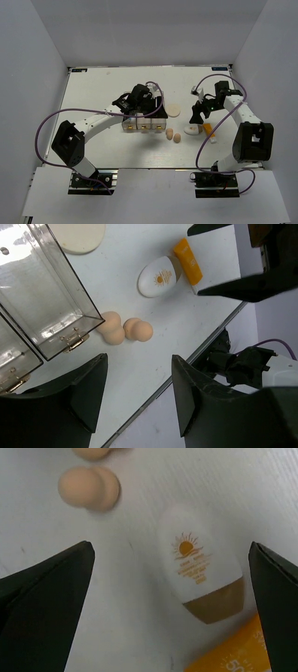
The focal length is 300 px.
distance gripper fingertips→the sunscreen bottle at pixel [194, 572]?
Answer: 8.5cm
If the gripper were to line up with the orange tube at pixel [232, 663], would it shift left or right?
Answer: Right
